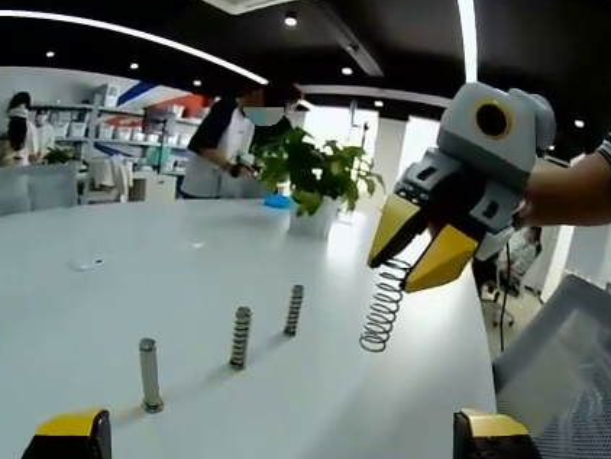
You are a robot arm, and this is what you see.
- Is the potted plant at [323, 173] less than 100cm from the camera? Answer yes or no.
= yes
- How far does the camera sit from the point at [413, 139]? Report lengths in cm.
= 443.6
- Give the 3D distance separating the potted plant at [323, 173] and the bare pin at [149, 377]. Report lengths in cm.
= 75.0
- Using depth, how far is the point at [115, 162] from the point at [322, 45]? Report lengths in cm.
= 291.5
- Give an estimate of the distance between the point at [116, 453] and the point at [54, 377]. Report lengths in cm.
= 9.7
